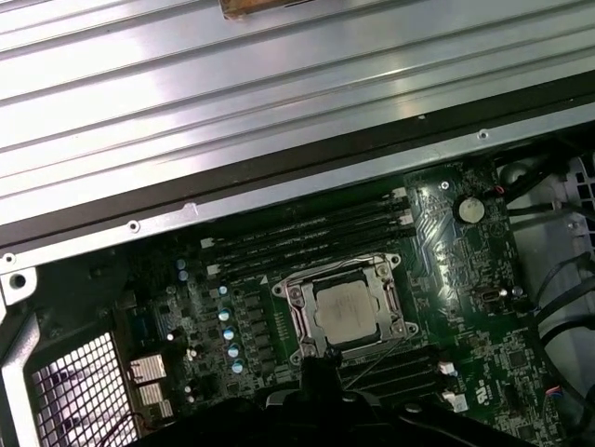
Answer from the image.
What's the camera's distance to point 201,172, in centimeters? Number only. 13.9
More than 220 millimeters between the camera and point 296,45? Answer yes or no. Yes.
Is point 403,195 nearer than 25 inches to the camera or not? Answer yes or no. Yes.
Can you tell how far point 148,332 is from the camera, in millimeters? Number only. 287
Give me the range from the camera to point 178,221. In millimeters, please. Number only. 141
